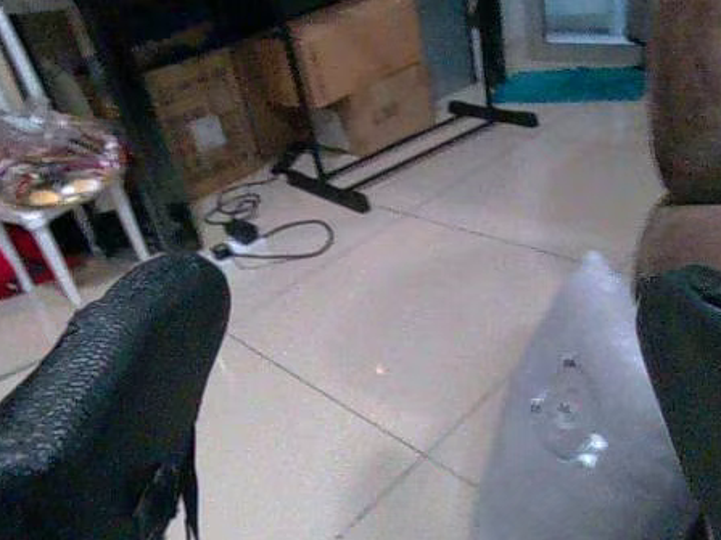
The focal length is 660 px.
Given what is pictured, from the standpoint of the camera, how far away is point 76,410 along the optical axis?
6.4 cm

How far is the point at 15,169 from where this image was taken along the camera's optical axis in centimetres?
146.7

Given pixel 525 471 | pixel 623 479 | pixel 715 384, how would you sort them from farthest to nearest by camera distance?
pixel 525 471, pixel 623 479, pixel 715 384

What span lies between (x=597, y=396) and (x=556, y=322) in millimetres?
119

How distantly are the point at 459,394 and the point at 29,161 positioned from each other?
1066 mm

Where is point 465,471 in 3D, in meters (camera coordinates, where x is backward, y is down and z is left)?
(-0.969, 0.295, -0.156)

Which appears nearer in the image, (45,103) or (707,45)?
(707,45)

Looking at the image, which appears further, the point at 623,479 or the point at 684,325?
the point at 623,479

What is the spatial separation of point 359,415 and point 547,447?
1.841 feet

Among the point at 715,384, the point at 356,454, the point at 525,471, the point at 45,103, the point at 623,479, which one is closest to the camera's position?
the point at 715,384

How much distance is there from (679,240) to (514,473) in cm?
29.1

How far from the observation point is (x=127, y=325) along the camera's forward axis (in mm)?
75

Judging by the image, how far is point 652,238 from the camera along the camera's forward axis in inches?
27.58

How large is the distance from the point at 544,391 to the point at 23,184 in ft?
4.256

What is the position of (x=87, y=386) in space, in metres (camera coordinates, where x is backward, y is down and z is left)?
(-0.066, 0.011, 0.027)

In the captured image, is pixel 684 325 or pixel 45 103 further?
pixel 45 103

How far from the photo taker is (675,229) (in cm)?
68.6

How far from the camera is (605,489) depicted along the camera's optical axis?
527 mm

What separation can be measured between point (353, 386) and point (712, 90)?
75.2cm

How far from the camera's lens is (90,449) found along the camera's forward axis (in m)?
0.064

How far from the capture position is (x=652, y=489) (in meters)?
0.504

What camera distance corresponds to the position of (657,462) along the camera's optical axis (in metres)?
0.494

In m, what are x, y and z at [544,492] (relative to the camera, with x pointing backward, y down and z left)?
(-0.582, 0.197, -0.164)
